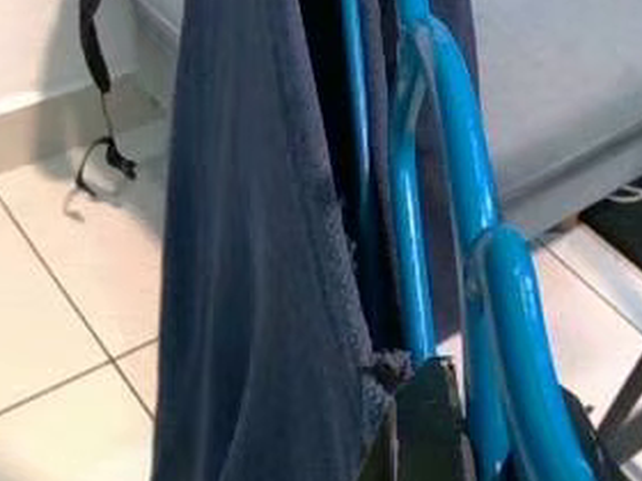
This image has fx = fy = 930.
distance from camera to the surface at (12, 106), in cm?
Roughly 118.7 centimetres from the viewpoint.
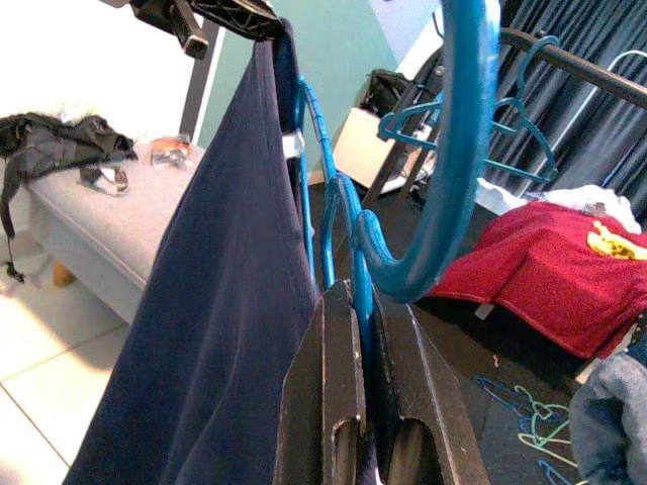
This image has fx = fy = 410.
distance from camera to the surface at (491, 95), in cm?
Roughly 5.6 centimetres from the viewpoint.
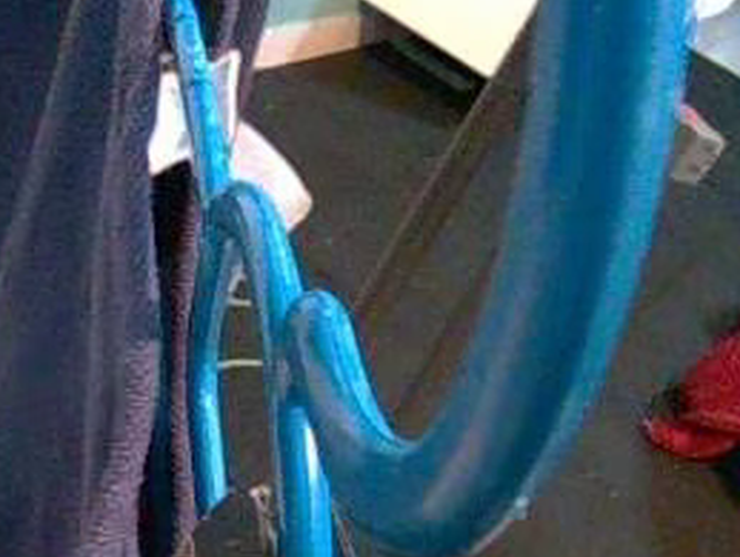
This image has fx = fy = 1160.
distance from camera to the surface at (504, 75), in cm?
Roughly 54.9 centimetres from the viewpoint.
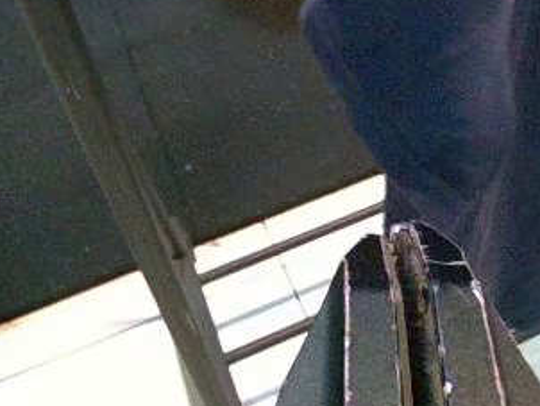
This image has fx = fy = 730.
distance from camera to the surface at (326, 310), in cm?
Roughly 8.9 centimetres from the viewpoint.
